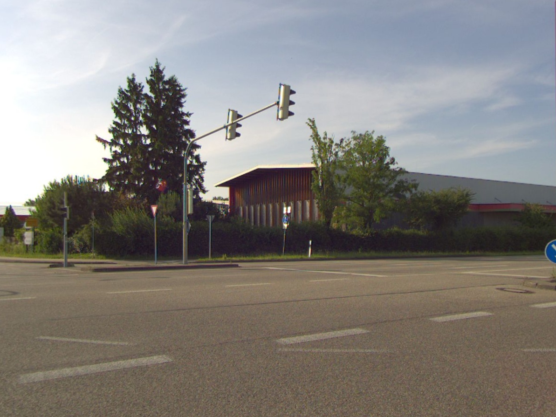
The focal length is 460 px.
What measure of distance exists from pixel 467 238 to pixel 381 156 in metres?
14.4

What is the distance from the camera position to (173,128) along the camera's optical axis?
41.1 metres

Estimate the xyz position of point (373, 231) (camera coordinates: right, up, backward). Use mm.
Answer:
(8448, -1974, -42237)

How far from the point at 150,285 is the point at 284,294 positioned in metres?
3.61

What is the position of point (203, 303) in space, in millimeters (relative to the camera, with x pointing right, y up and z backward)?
(-1317, -1607, -7992)

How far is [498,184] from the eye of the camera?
7107cm

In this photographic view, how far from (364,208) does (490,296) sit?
3437 cm

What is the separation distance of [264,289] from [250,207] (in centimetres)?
5777

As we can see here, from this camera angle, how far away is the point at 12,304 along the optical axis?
7637 mm

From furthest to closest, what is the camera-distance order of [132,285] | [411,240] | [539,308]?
1. [411,240]
2. [132,285]
3. [539,308]

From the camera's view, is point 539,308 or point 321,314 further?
point 539,308

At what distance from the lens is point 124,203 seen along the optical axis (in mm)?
33013

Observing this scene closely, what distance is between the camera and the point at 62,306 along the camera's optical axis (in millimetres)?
7500

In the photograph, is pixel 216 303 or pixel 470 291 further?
pixel 470 291

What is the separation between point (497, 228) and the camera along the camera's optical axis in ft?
174

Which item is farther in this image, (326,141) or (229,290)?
(326,141)

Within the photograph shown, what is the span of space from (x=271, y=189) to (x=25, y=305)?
186 ft

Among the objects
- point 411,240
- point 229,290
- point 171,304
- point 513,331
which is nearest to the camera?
point 513,331

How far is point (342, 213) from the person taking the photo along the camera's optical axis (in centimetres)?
4314

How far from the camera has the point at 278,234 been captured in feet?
119

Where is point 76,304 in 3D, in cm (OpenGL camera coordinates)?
(-348, -159, -758)

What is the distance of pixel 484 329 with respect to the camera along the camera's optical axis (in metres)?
6.77

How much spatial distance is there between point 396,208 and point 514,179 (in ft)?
109
